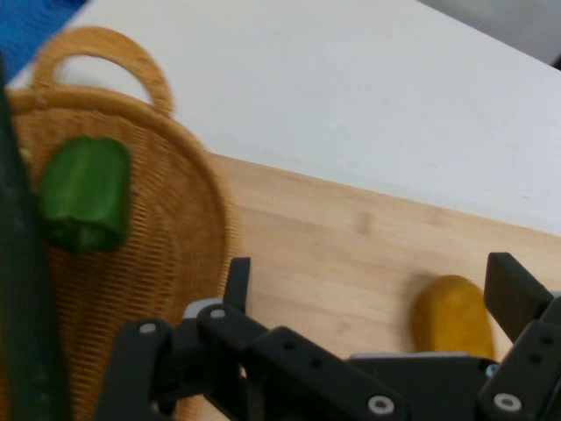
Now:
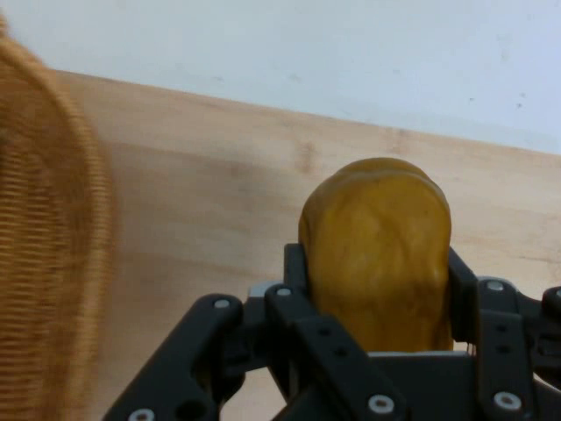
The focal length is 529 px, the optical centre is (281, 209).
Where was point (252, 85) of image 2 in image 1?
[322, 165]
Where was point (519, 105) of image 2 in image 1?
[526, 196]
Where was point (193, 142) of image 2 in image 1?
[278, 205]
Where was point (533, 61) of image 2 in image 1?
[536, 164]
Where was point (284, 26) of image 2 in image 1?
[348, 124]
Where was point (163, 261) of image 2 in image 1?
[253, 296]
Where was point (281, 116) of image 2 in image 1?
[346, 190]
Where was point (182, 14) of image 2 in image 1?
[271, 109]
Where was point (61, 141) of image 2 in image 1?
[191, 195]
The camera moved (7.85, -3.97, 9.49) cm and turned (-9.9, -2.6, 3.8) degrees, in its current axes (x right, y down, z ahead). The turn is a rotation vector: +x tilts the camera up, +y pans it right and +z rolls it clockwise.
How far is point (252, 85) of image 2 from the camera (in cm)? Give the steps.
Same point in image 1: (322, 165)
Lens distortion: small
Without the rotation = (322, 165) rotated by (9.9, 2.6, -3.8) degrees = (342, 67)
Disparity in x = 342 − 252 = 90 px
Pixels from centre = 342 − 281 = 61 px
Depth = (focal length × move right − pixels from centre × move ahead) ÷ disparity = (529 × 7.85 − 61 × 9.49) ÷ 90 = (4152.65 − 578.89) ÷ 90 = 3573.76 ÷ 90 = 39.7 cm
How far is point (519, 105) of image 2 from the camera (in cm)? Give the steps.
Same point in image 1: (526, 196)
Lens distortion: small
Without the rotation = (526, 196) rotated by (9.9, 2.6, -3.8) degrees = (557, 84)
Disparity in x = 557 − 519 = 38 px
Pixels from centre = 557 − 281 = 276 px
Depth = (focal length × move right − pixels from centre × move ahead) ÷ disparity = (529 × 7.85 − 276 × 9.49) ÷ 38 = (4152.65 − 2619.24) ÷ 38 = 1533.41 ÷ 38 = 40.4 cm
